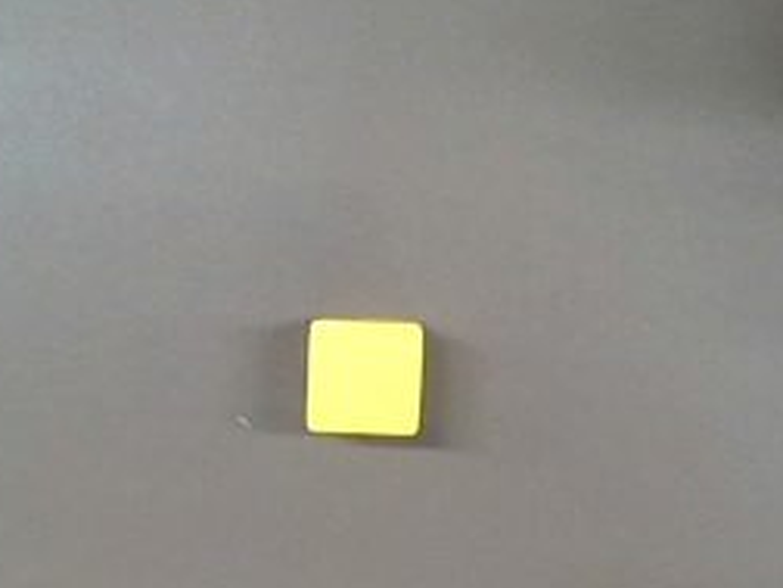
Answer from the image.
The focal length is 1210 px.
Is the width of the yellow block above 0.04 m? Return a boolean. True
